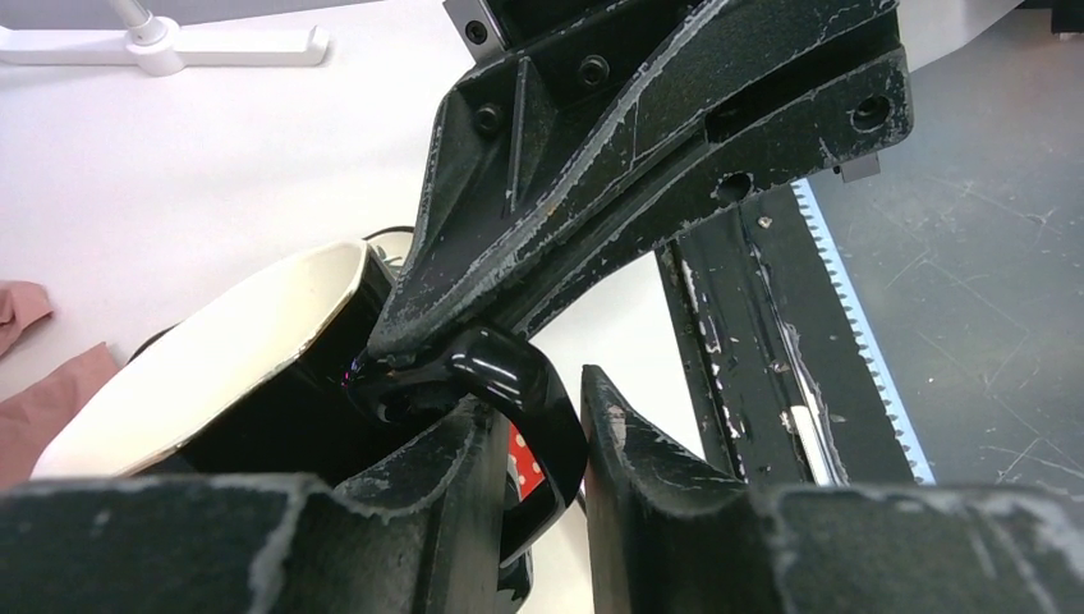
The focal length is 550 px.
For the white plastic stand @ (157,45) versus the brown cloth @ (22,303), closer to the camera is the brown cloth.
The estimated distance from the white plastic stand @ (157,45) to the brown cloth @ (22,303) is 29.0 centimeters.
